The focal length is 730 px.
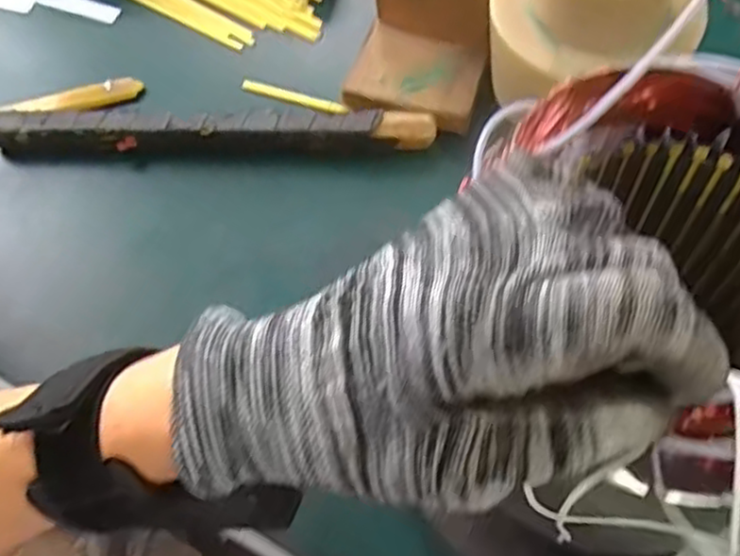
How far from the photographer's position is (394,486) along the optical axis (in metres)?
0.187

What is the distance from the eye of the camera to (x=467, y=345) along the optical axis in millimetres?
167

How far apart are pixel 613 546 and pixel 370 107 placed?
28.5 centimetres

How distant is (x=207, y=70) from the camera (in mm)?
494

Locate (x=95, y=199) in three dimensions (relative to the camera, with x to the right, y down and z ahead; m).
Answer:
(-0.166, -0.047, 0.456)

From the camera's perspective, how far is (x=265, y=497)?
0.264 meters

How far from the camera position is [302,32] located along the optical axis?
1.668 feet

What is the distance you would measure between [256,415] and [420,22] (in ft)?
1.121

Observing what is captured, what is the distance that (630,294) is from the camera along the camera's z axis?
0.512 ft

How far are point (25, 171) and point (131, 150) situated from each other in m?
0.068

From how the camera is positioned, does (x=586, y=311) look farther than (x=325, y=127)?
No

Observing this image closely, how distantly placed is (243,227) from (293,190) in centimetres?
3.9

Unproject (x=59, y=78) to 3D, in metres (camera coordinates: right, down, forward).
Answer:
(-0.204, -0.131, 0.499)

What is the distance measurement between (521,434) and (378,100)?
1.035 ft

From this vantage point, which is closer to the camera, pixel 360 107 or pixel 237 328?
pixel 237 328

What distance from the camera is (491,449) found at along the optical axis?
176 mm

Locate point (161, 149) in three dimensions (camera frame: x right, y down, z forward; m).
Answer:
(-0.126, -0.078, 0.456)

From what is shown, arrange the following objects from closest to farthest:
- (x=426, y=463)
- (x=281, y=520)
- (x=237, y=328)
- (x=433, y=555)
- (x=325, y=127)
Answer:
(x=426, y=463) < (x=237, y=328) < (x=281, y=520) < (x=433, y=555) < (x=325, y=127)

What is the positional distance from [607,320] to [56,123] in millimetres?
393

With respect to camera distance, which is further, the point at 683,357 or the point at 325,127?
the point at 325,127

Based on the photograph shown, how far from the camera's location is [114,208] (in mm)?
456

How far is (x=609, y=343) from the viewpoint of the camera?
0.158m

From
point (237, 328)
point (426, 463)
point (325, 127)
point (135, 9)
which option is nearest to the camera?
point (426, 463)
